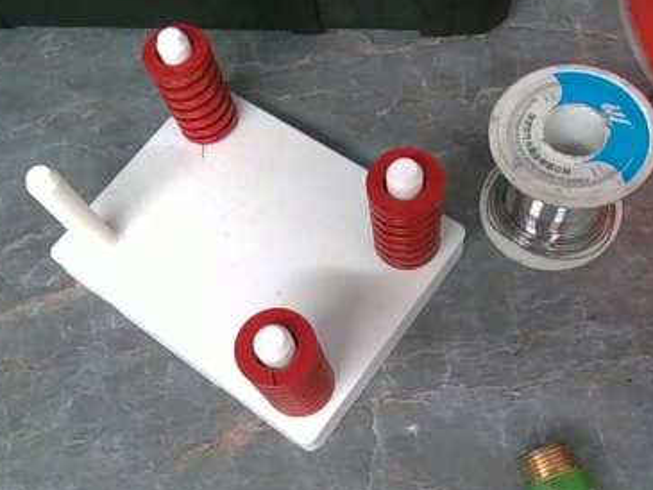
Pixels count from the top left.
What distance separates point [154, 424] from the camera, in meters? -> 0.306 meters
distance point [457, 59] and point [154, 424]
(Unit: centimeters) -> 23.7 centimeters
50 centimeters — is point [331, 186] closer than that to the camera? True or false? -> true
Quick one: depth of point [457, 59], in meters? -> 0.371 meters
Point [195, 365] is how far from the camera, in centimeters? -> 30.4 centimeters
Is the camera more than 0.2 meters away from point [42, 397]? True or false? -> true
